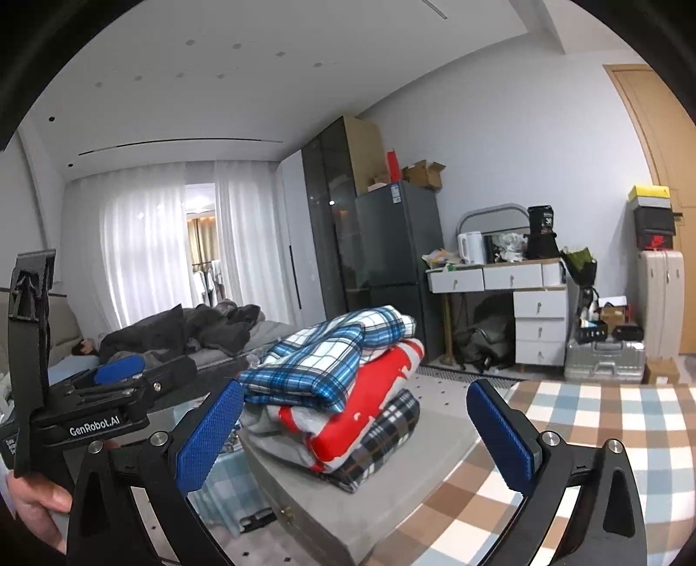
Q: Need the farther of pixel (x=529, y=269) and pixel (x=444, y=318) from the camera.
A: Pixel (x=444, y=318).
Q: Need the farther of pixel (x=446, y=210) and pixel (x=434, y=288) from the camera.
A: Pixel (x=446, y=210).
Q: Need the farther of pixel (x=331, y=449) and pixel (x=529, y=461) from the camera.
A: Pixel (x=331, y=449).
Q: Between pixel (x=434, y=288) and pixel (x=529, y=269), how far is it, in meters?
A: 0.59 meters.
Q: For this image, is pixel (x=302, y=119) less than 3 meters away from the camera? Answer yes or no.
A: Yes.
Q: Can you measure pixel (x=446, y=210) to pixel (x=331, y=449), in meters?
A: 1.94 meters.
